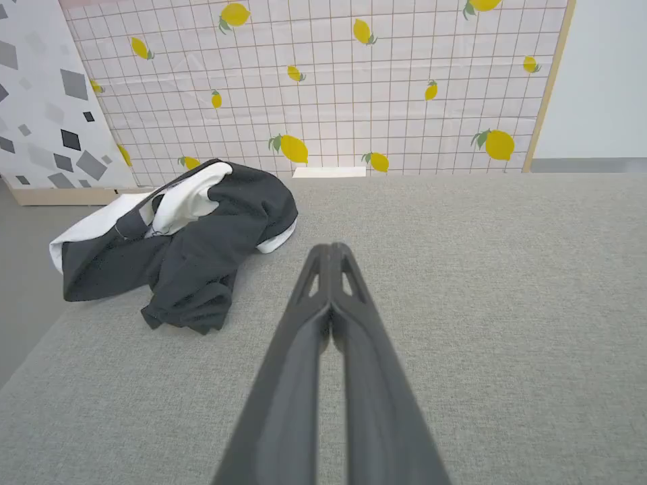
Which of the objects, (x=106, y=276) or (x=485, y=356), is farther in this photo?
(x=106, y=276)

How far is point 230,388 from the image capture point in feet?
0.78

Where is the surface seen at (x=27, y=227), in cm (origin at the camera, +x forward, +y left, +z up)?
(110.8, 104.3, 5.3)

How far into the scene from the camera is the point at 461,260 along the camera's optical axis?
0.31 metres

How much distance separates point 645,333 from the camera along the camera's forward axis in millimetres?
239

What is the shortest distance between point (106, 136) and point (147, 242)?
91.0 centimetres

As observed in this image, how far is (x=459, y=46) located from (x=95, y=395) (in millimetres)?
930

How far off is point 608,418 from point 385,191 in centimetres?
30.8

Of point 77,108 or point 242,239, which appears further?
point 77,108

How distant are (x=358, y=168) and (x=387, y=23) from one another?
14.73 inches

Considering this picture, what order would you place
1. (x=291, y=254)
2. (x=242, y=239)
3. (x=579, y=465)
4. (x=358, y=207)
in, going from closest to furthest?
1. (x=579, y=465)
2. (x=242, y=239)
3. (x=291, y=254)
4. (x=358, y=207)

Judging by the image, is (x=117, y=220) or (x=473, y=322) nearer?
(x=473, y=322)

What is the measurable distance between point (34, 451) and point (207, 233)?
0.637 feet

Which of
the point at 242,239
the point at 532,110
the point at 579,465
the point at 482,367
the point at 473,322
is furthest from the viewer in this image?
the point at 532,110

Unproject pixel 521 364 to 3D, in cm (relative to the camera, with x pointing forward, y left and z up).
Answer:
(23.1, -13.8, -8.5)

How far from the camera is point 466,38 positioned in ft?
2.48

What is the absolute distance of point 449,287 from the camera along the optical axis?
287 mm

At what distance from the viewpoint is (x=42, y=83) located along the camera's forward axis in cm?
89.3

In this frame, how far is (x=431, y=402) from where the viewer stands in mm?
218

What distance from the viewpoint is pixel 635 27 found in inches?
32.73

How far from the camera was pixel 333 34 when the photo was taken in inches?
30.55

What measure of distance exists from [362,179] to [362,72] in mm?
487

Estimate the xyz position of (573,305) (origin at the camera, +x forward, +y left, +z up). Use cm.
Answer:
(26.3, -20.0, -5.0)
